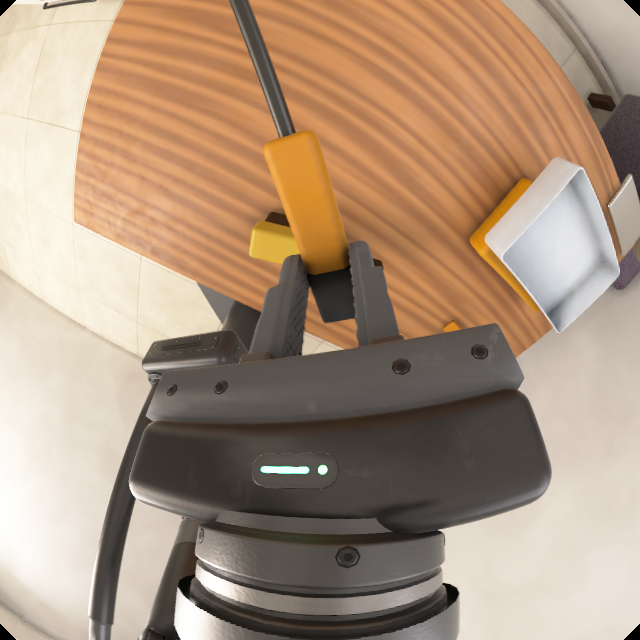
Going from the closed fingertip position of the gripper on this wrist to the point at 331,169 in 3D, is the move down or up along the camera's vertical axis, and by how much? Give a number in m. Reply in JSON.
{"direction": "up", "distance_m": 0.172}

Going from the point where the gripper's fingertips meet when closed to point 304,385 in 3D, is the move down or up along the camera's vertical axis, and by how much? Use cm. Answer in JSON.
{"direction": "down", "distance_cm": 5.0}

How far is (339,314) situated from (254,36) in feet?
0.525

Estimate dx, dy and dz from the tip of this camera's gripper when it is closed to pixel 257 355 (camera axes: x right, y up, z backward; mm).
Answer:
(-27, -46, 59)

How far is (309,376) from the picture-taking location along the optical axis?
0.222 ft

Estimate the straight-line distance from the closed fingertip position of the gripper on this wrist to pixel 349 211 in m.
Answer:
0.251

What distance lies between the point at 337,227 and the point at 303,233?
0.057 ft

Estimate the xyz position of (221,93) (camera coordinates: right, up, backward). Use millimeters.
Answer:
(-131, 300, -245)

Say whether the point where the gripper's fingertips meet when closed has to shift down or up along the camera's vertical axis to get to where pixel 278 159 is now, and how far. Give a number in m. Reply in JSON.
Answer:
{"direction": "up", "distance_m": 0.039}

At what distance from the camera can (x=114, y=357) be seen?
5.779 ft

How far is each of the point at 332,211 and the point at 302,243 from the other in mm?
23

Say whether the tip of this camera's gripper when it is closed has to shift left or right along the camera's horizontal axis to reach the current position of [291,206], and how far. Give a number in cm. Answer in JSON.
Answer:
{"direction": "left", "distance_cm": 1.8}

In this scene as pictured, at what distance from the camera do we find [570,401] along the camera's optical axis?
0.673 metres

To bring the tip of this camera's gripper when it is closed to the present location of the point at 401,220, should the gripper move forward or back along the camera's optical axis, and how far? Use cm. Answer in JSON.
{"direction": "forward", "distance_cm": 21.6}

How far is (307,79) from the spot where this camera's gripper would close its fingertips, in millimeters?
281

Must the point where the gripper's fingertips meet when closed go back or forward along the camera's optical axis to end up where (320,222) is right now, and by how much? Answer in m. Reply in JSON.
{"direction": "back", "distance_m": 0.026}

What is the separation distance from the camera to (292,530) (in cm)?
3.6

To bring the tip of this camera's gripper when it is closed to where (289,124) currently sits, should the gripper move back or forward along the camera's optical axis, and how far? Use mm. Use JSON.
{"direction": "back", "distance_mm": 55}

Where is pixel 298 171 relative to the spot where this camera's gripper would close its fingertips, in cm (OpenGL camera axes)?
(-1.5, 3.4, 4.3)

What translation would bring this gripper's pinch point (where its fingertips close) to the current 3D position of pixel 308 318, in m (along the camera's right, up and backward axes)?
(-0.027, -0.030, -0.364)
